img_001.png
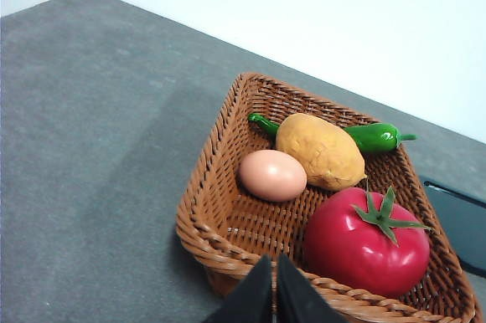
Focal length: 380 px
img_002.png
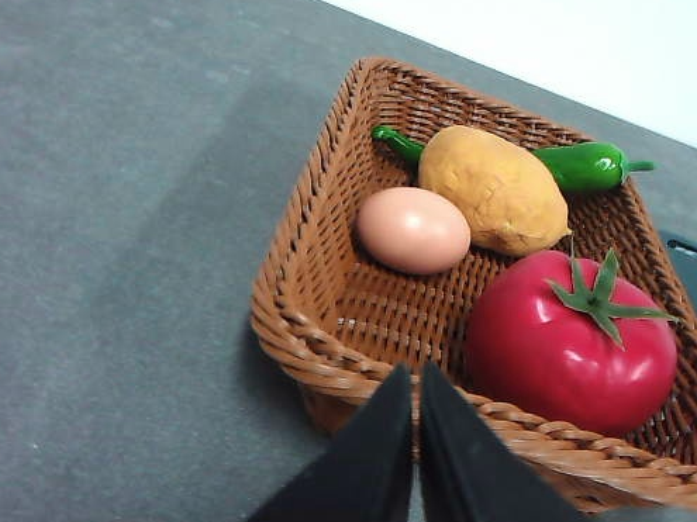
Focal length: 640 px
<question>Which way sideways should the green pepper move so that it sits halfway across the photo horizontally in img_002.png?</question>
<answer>left</answer>
